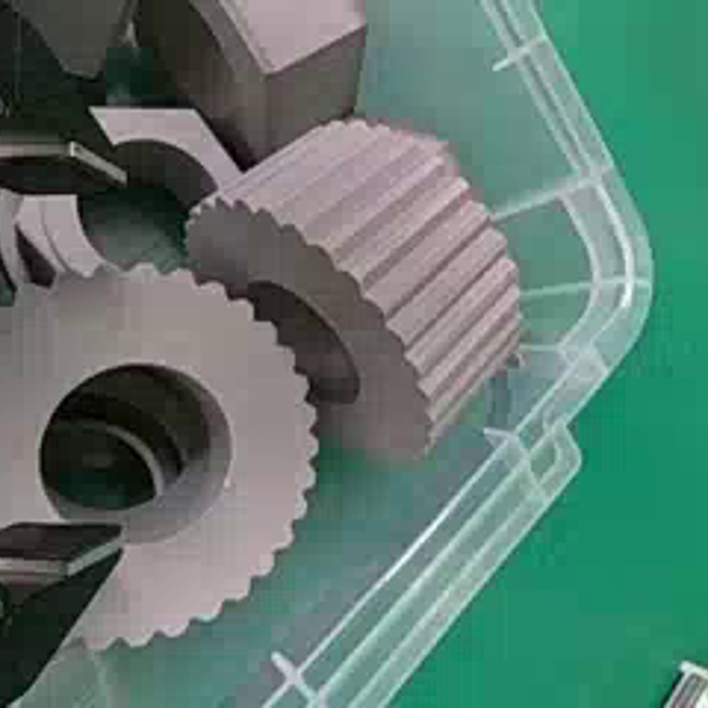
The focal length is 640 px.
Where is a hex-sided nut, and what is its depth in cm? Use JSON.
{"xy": [261, 57], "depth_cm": 21.1}
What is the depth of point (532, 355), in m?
0.235
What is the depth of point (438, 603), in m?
0.187
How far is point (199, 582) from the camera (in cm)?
18.1
